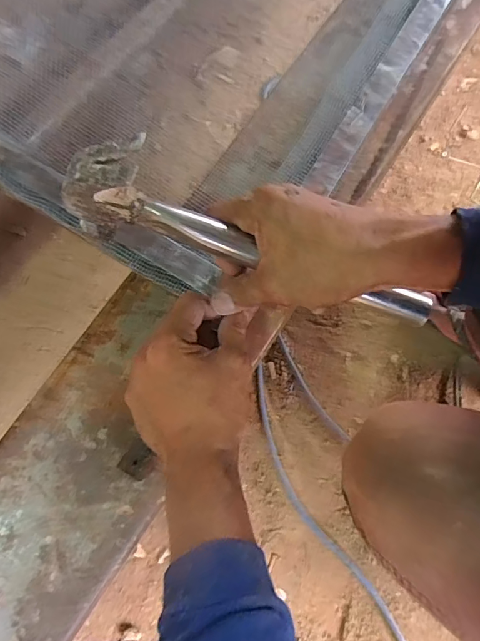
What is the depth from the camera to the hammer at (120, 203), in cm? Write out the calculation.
Edge pixels: (62, 200), (436, 302)
True size across the line of sight: about 27.1 cm
Size in the image = sqrt((436 - 62)^2 + (302 - 200)^2) = 388 px
Focal length: about 440 px
Distance from the camera = focal length * true size / size in the image = 440 * 27.1 / 388 = 30.7 cm
